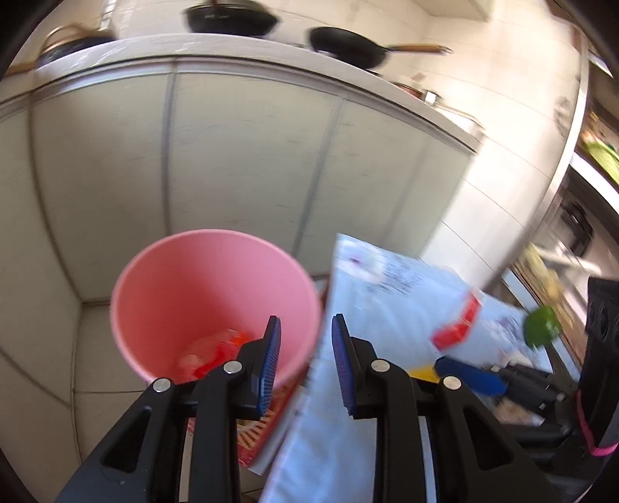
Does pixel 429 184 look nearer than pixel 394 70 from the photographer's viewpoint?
Yes

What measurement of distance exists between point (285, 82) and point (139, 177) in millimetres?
382

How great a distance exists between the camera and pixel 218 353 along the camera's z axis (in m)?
0.365

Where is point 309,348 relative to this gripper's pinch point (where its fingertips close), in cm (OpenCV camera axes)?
(0.1, 4.2, 7.5)

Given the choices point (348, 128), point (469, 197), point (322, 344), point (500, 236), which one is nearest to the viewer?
point (322, 344)

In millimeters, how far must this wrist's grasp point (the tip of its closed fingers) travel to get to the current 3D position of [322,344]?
97

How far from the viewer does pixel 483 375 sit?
0.113 meters

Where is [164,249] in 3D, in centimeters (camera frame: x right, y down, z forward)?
(-17.6, -1.6, 25.4)

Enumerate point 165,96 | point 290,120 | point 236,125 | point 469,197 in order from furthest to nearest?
point 469,197 > point 290,120 > point 236,125 > point 165,96

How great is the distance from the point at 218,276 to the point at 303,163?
1.266 feet

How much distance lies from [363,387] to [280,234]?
653 mm

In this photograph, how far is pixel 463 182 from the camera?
90.0 cm

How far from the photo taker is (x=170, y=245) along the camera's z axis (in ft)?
0.851

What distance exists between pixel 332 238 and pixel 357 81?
511mm

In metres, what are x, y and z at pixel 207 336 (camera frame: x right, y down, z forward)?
(-0.179, 0.132, 0.385)

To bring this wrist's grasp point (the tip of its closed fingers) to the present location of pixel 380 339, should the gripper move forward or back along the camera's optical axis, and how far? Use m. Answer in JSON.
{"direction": "forward", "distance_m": 0.118}

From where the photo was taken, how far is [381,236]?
0.923 metres

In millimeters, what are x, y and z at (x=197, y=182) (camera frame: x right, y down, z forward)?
(-256, -187, 489)

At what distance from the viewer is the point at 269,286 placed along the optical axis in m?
0.318

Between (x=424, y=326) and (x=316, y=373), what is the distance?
0.170 meters

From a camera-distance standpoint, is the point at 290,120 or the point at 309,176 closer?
the point at 290,120

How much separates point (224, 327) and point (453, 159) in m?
0.997

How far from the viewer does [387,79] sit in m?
0.950

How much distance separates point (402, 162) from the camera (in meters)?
0.695

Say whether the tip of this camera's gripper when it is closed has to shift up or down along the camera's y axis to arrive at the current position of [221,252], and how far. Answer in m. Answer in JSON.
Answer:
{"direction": "up", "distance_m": 0.049}

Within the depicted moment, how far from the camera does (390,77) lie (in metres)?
0.944

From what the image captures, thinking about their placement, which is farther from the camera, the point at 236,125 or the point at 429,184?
the point at 429,184
